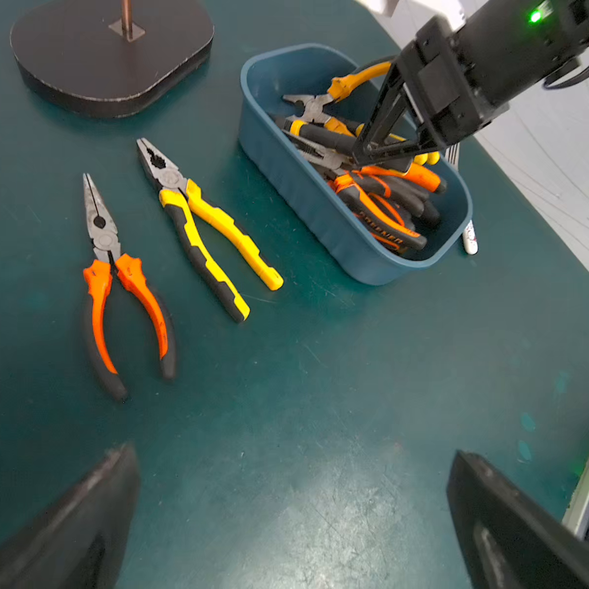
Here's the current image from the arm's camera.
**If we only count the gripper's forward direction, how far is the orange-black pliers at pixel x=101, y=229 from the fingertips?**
17.2 cm

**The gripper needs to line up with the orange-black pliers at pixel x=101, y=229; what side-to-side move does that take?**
left by 14.2 cm

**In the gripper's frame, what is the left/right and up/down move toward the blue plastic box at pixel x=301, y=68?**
right by 0.8 cm and up by 12.3 cm

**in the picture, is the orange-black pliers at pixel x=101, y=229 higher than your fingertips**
yes

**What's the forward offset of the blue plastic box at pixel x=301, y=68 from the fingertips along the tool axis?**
35.9 cm

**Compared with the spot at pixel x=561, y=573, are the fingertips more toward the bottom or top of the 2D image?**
top

